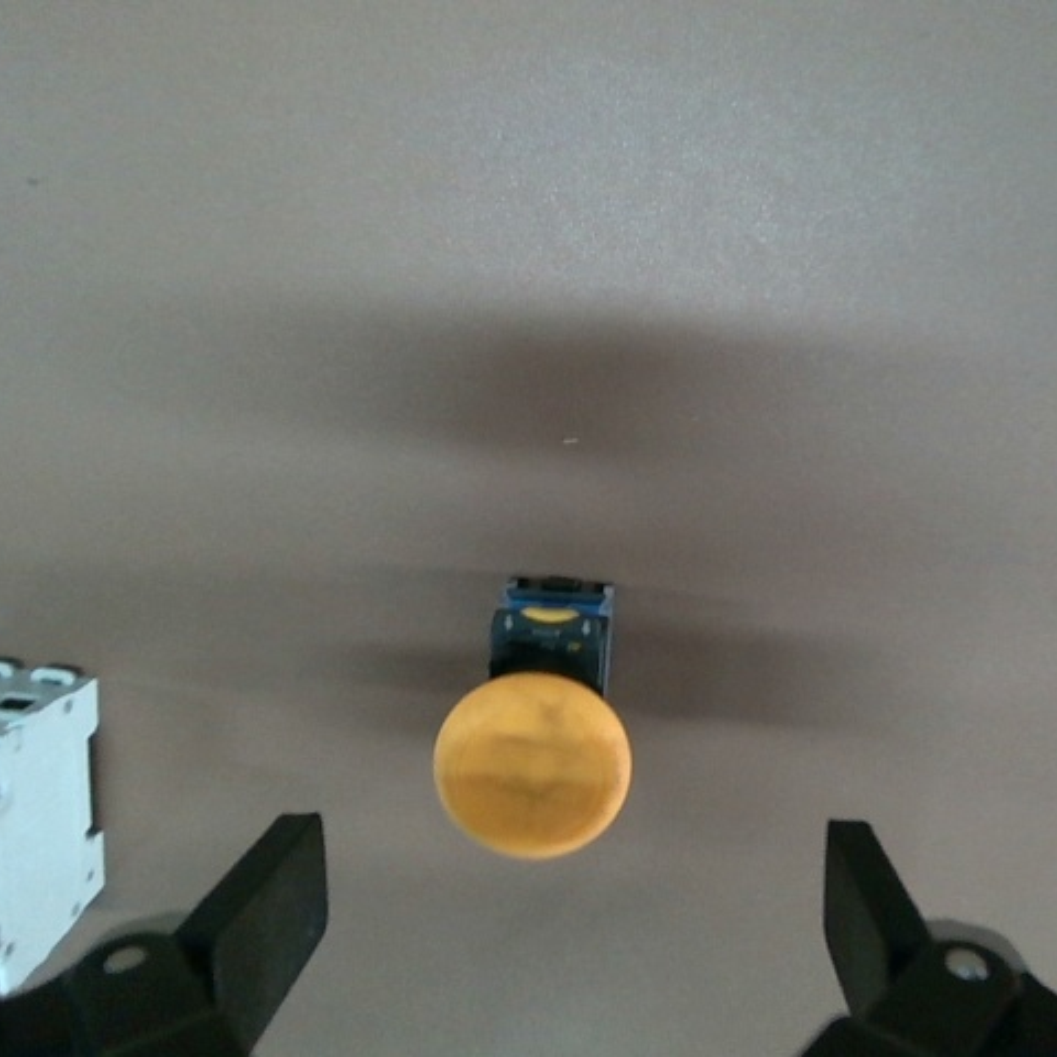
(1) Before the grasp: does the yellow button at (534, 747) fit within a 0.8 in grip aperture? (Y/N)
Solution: N.
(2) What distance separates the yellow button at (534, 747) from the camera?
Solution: 16.4 cm or so.
